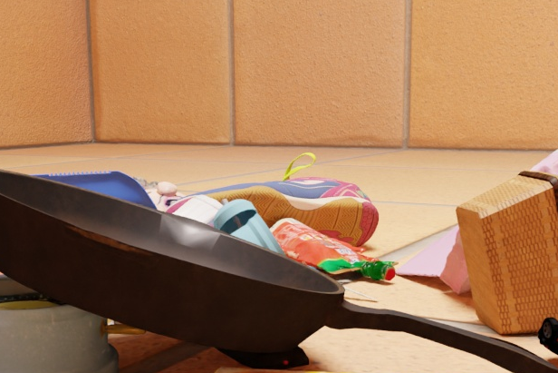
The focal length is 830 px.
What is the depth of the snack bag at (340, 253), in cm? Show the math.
Opposite edges: (271, 227), (391, 279)
True size across the line of sight ≈ 12.7 cm
Size in pixels = √((391 - 271)² + (279 - 227)²) = 131 px
Distance from the camera = focal length × true size / size in pixels = 830 × 12.7 / 131 = 80.5 cm
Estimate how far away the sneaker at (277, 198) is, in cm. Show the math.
Opposite edges: (198, 193), (371, 236)
True size across the line of sight ≈ 19.4 cm
Size in pixels = √((371 - 198)² + (236 - 193)²) = 178 px
Distance from the camera = focal length × true size / size in pixels = 830 × 19.4 / 178 = 90.5 cm
